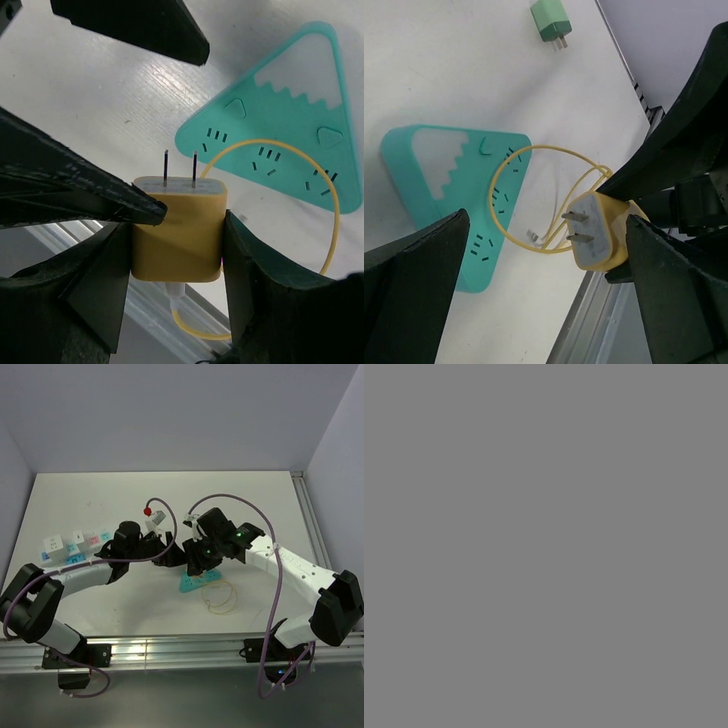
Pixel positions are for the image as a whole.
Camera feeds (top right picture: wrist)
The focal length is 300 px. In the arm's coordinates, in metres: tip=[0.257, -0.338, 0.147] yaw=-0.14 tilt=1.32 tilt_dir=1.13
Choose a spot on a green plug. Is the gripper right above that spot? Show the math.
Green plug: pixel (551, 20)
Where the gripper would land: (425, 237)
Gap right in the image ≈ 0.102 m
Gap up in the image ≈ 0.275 m
Image right, in the arm's axes = (cos(yaw), sin(yaw)) = (cos(-0.14), sin(-0.14)) = (0.990, -0.140)
Image up, in the arm's axes = (-sin(yaw), cos(yaw)) = (0.140, 0.990)
Move = gap right · image right + gap up · image up = 0.102 · (0.990, -0.140) + 0.275 · (0.140, 0.990) = (0.139, 0.258) m
New position = tip + move = (0.257, -0.338) + (0.139, 0.258) = (0.396, -0.080) m
Length of the move = √(0.139² + 0.258²) = 0.293 m
Lined up (within 0.02 m)? 0.293 ≥ 0.02, so no
